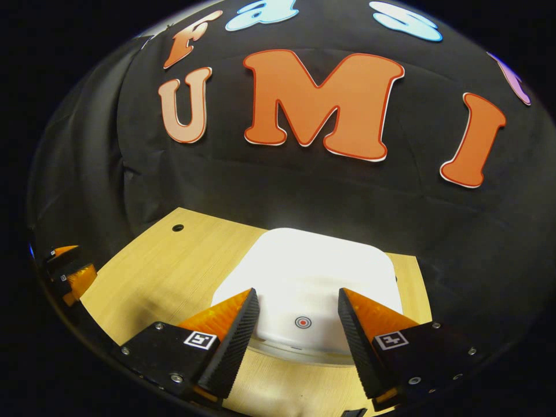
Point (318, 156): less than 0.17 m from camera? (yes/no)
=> No
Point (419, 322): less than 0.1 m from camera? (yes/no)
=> No
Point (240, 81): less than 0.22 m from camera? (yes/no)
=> No
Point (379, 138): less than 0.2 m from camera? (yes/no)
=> No
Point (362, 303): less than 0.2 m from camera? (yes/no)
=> Yes
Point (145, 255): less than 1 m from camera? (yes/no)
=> Yes
